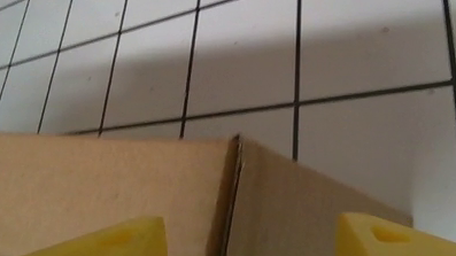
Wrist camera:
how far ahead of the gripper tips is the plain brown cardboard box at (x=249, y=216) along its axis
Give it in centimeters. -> 2.4 cm
